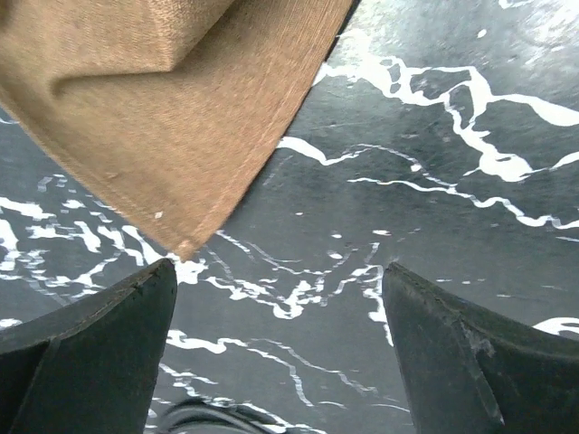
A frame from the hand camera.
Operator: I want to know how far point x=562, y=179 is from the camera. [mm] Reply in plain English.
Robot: The depth of point x=562, y=179 is 171 mm.
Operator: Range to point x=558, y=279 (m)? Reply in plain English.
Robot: From the viewpoint of this photo, point x=558, y=279 is 0.19 m away.
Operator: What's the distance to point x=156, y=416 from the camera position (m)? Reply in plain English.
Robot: Point x=156, y=416 has a depth from the camera of 0.30 m.
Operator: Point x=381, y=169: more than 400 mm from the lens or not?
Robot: No
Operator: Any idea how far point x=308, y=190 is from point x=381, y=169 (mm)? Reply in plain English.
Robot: In the real scene, point x=308, y=190 and point x=381, y=169 are separated by 38 mm, point to point.
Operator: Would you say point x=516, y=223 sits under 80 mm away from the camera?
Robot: No
